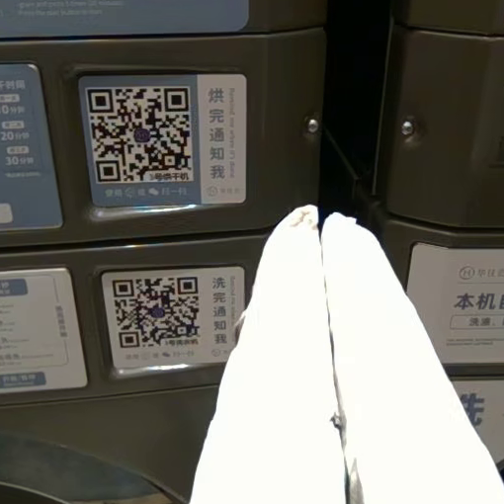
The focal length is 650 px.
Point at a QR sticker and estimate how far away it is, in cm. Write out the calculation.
Position in the image: (138, 115)
Edge pixels: (91, 136), (192, 132)
Size in the image = sqrt((192 - 91)^2 + (136 - 132)^2) = 101 px
Physical size: about 6.3 cm
Depth = focal length * physical size / size in the image = 650 * 6.3 / 101 = 40.5 cm
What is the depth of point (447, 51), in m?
0.402
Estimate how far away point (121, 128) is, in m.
0.401
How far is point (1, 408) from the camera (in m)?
0.494
